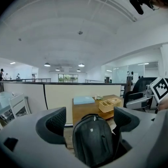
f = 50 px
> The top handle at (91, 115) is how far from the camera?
0.35 m
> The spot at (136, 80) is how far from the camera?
2.24 m
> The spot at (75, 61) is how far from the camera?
5.69 m
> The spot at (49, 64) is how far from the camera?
3.64 m
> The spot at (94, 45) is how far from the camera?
2.99 m
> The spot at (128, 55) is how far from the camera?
1.36 m
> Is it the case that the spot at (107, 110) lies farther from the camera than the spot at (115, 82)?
No
